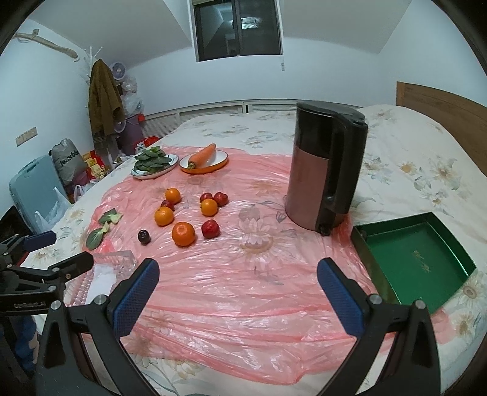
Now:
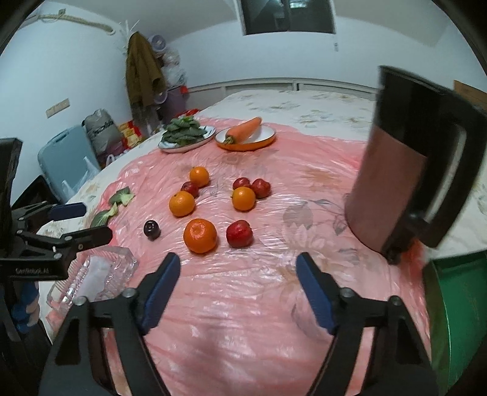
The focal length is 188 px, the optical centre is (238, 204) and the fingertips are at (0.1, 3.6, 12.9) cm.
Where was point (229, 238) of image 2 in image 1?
[203, 232]
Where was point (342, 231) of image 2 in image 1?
[283, 220]
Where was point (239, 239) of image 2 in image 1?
[211, 231]
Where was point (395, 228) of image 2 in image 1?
[319, 211]
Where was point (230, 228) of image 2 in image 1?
[204, 225]
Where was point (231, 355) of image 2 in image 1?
[219, 297]
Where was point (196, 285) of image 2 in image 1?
[187, 264]
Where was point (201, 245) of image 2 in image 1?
[186, 239]
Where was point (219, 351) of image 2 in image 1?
[211, 297]
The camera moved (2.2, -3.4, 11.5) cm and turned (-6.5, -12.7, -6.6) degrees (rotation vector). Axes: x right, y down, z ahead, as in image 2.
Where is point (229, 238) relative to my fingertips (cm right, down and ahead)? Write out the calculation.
Match in image 1: (203, 232)
Lens distortion: small
Without the rotation = (203, 232) rotated by (6.5, 12.7, 6.6) degrees = (243, 208)
Parallax in y = 208 − 238 = -30 px
Pixels from centre = 208 − 204 = 4 px
Depth = (focal length × move down − pixels from centre × move ahead) / parallax = (188 × (-3.4) − 4 × 11.5) / (-30) = (-639.2 − 46) / (-30) = -685.2 / (-30) = 22.8 cm
Right of the camera = (x − centre x) × depth / focal length = (229 − 238) × 22.8 / 188 = -1.1 cm
Down from the camera = (y − centre y) × depth / focal length = (238 − 204) × 22.8 / 188 = 4.1 cm
From the fingertips = (right, down, depth) − fingertips = (-1.1, 4.1, 22.8) − (0.1, 3.6, 12.9) = (-1.2, 0.5, 9.9) cm
Between the fingers? no
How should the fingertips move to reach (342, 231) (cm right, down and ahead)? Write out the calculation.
Match in image 1: (283, 220)
Lens distortion: too large to triangulate
Depth ≈ 24.4 cm
Right of the camera ≈ 15.4 cm
Down from the camera ≈ 4.0 cm
From the fingertips = (right, down, depth) − fingertips = (15.4, 4.0, 24.4) − (0.1, 3.6, 12.9) = (15.3, 0.4, 11.5) cm
Between the fingers? no
